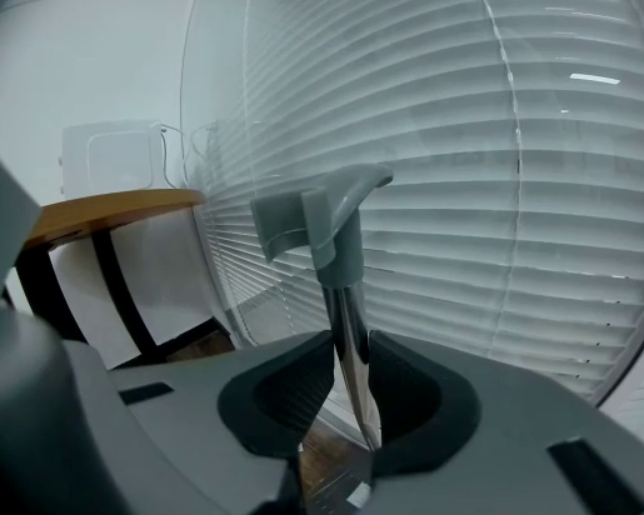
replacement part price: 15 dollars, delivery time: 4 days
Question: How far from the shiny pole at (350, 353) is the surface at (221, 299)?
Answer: About 86.6 centimeters, straight-line.

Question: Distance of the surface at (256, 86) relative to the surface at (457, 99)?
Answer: Roughly 32.0 centimeters in a straight line.

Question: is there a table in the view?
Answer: yes, there's a table on the left.

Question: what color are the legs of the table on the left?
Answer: black

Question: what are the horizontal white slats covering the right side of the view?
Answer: they're window blinds.

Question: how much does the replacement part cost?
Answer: the replacement part costs 15 dollars.

